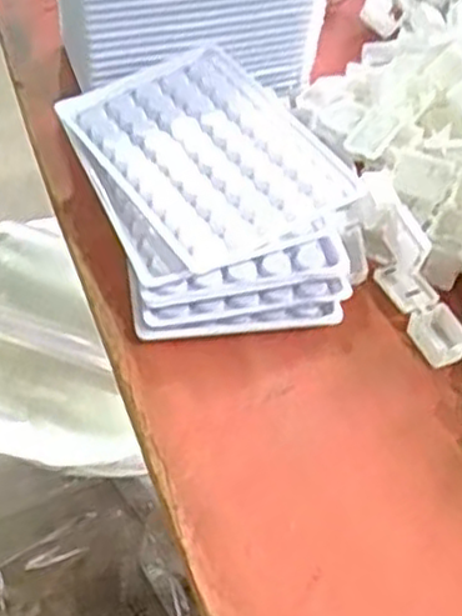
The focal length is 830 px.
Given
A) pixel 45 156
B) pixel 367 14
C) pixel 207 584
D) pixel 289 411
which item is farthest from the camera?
pixel 367 14

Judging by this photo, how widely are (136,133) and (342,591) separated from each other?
0.230 metres

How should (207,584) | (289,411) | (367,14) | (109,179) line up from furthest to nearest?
(367,14)
(109,179)
(289,411)
(207,584)

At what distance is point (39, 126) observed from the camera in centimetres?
45.3

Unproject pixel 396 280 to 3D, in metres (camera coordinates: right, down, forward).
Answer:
(0.077, -0.012, 0.391)

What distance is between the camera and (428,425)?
0.352 meters

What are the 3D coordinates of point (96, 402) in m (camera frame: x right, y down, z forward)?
(-0.124, 0.088, 0.755)

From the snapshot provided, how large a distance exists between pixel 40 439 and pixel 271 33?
0.430m

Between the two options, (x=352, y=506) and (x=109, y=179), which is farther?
(x=109, y=179)

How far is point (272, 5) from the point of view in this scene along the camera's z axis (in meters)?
0.440

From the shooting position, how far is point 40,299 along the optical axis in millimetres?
824

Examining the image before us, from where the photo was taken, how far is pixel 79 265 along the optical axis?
39.6 cm

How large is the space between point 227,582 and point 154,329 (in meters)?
0.115

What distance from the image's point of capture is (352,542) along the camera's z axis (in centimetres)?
31.2

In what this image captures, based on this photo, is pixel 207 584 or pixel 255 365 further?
pixel 255 365

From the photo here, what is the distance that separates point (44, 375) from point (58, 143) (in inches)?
15.09

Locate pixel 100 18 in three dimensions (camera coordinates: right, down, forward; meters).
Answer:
(-0.065, -0.143, 0.417)

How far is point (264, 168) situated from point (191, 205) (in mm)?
41

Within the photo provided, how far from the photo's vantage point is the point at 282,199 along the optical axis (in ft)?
1.240

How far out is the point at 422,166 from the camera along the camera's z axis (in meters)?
0.398

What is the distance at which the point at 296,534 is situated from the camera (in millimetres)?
312

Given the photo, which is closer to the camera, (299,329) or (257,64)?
(299,329)

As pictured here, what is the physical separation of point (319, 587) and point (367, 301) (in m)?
0.141
